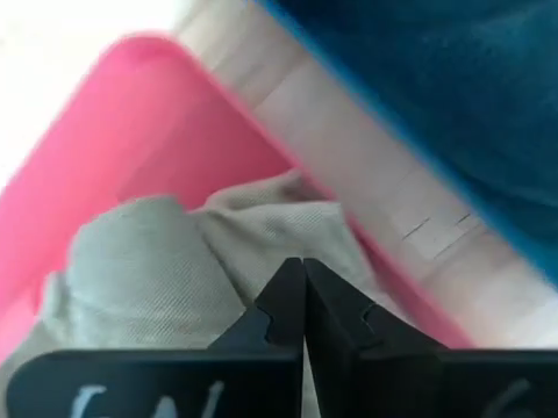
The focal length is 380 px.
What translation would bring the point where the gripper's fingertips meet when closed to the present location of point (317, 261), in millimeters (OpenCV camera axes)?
(3, -6, -6)

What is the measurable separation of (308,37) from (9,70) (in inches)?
5.84

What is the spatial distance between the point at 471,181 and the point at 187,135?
0.130 metres

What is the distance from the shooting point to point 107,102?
18.0cm

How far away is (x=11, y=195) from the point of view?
194mm

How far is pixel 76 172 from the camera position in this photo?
7.39 inches

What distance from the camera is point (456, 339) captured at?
182 millimetres

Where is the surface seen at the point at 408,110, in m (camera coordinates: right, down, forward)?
(0.054, -0.041, 0.158)

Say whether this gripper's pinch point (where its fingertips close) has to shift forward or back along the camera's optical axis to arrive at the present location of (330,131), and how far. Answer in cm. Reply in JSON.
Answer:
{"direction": "forward", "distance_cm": 6.0}

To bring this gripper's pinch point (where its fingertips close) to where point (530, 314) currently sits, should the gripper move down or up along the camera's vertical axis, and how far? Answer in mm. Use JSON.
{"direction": "down", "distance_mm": 29}

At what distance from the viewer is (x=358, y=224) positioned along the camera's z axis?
177 millimetres

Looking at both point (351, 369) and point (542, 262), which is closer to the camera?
point (351, 369)

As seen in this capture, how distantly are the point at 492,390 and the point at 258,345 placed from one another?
0.034m

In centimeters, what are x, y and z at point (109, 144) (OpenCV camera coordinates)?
(-8.4, -3.2, 18.4)

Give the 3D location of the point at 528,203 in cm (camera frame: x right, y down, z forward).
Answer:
(10.7, -0.2, 16.4)

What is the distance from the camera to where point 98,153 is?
18.5 cm

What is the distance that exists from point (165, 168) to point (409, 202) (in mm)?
117

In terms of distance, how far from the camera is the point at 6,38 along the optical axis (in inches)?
7.06

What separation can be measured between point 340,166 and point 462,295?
0.276ft

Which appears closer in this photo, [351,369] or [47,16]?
[351,369]

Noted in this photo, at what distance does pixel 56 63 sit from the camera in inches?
7.01

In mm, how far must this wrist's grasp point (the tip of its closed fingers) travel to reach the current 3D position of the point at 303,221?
47

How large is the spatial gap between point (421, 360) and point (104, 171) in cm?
18.2

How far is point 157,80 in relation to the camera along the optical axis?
17.6 centimetres
